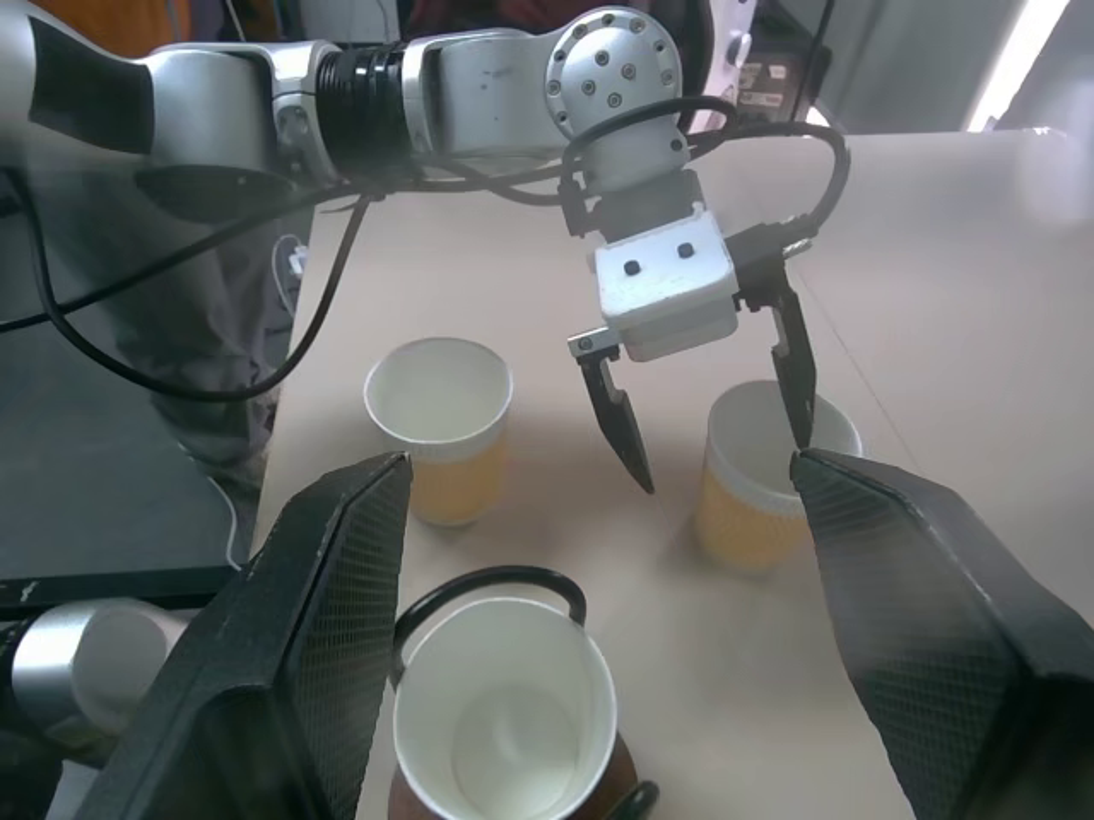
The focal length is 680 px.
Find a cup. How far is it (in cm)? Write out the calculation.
Location: (438, 393)
Opposite edges: (438, 339), (438, 523)
Apparent size = 523 - 339 = 184 px
Actual size: about 9.8 cm
Depth = focal length * actual size / apparent size = 680 * 9.8 / 184 = 36.2 cm
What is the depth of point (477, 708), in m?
0.303
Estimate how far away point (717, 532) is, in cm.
34.5
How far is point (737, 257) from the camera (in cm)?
26.4
